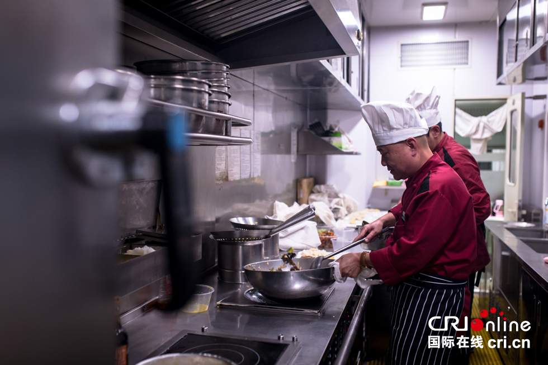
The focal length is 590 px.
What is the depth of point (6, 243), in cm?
116.2
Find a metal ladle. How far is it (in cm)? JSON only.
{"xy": [344, 249], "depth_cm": 265.9}
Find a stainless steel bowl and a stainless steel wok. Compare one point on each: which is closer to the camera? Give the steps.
Stainless steel bowl: pixel (177, 66), depth ≈ 195.8 cm
Stainless steel wok: pixel (289, 279), depth ≈ 233.0 cm
Compare the depths: 195.8 < 233.0
Closer to the camera: stainless steel bowl
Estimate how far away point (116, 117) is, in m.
1.239
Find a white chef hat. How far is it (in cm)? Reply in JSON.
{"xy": [393, 122], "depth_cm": 254.1}
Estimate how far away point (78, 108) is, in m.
1.198
